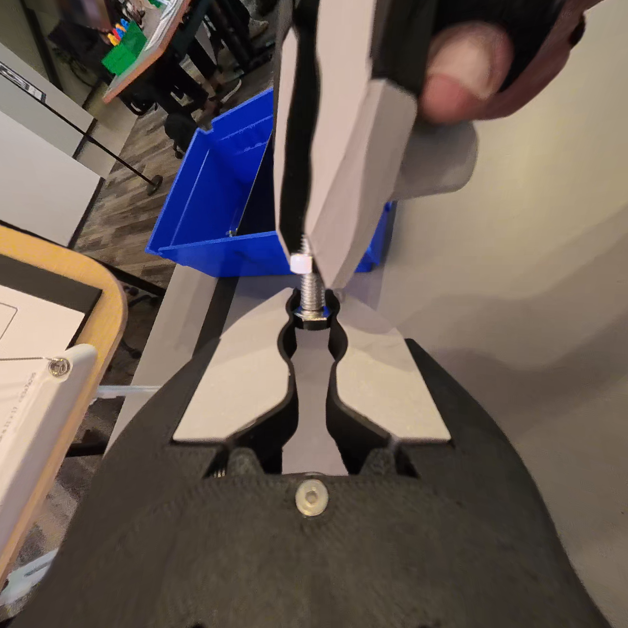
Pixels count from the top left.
What is the distance between the camera and the surface at column 354, row 79, in centimetres? A rough figure will do.
Answer: 6
Say whether the surface at column 1, row 209 sits closer to the lens than the surface at column 332, row 274 does. (yes/no)
Answer: No.
Camera distance of the surface at column 15, row 405, in centimetres? A rough figure will do.
Answer: 17
Do you think the surface at column 476, row 107 or the surface at column 591, row 66 is closer to the camera?
Answer: surface at column 476, row 107
How far away from the viewer does the surface at column 612, row 281 sit, in centimetres? A rough figure will do.
Answer: 18
